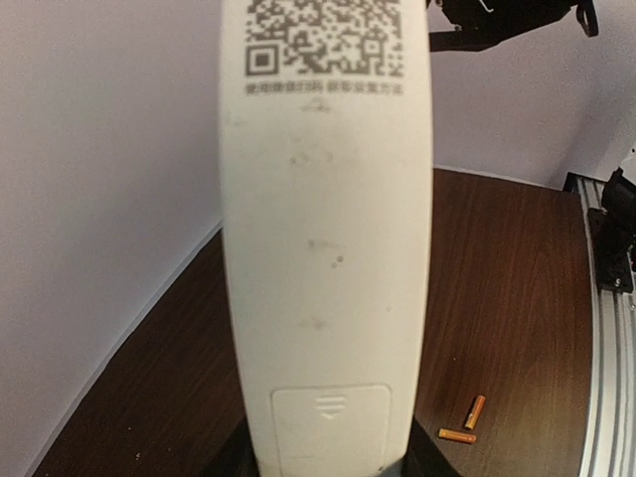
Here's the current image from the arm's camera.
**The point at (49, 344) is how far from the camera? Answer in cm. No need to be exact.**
40 cm

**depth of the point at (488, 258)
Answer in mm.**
495 mm

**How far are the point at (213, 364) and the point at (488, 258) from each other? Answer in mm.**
455 mm

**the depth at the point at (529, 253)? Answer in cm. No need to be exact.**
48 cm

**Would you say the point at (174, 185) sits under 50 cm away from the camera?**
no

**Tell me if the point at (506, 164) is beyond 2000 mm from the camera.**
no

